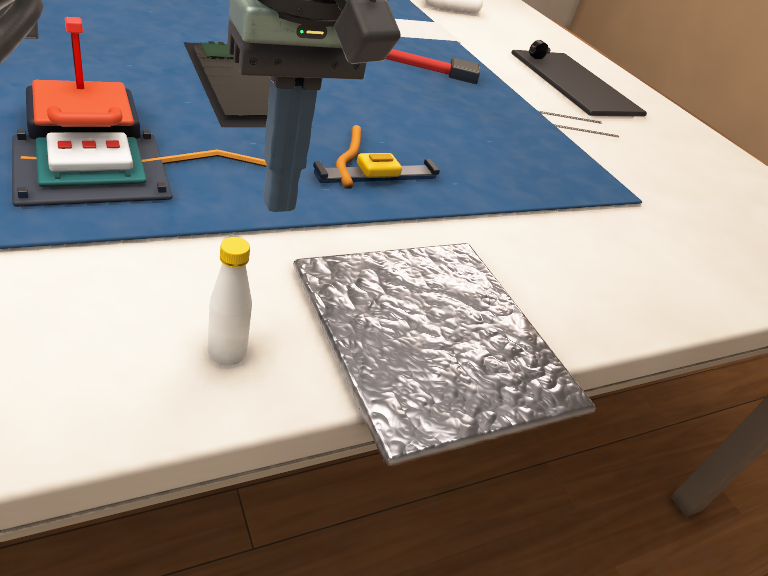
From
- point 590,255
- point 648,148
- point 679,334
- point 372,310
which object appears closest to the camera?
point 372,310

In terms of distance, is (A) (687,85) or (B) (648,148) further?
(A) (687,85)

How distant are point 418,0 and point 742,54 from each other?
1.399m

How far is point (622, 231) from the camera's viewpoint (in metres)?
1.011

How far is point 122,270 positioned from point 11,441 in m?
0.233

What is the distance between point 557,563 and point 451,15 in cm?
144.2

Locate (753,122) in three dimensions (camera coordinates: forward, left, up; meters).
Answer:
(2.346, -1.409, 0.631)

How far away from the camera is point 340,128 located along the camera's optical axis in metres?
1.053

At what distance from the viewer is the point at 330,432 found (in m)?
0.603

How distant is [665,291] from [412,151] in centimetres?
45.8

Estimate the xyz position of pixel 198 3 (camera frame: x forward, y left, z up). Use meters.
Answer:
(1.354, 0.408, 0.626)

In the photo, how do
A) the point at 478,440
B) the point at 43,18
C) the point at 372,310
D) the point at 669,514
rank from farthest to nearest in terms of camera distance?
1. the point at 669,514
2. the point at 43,18
3. the point at 372,310
4. the point at 478,440

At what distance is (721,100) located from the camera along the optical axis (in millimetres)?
2451

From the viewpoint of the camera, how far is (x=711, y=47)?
2464 millimetres

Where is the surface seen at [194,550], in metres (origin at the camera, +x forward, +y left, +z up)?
(1.218, 0.375, -0.520)

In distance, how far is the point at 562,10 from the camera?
3052 millimetres

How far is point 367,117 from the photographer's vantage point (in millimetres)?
1108

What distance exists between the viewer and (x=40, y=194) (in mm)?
738

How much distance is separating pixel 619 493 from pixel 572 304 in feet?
3.065

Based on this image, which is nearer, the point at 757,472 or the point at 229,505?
the point at 229,505

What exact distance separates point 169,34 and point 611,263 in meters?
0.925

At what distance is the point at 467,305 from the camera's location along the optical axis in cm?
75.8
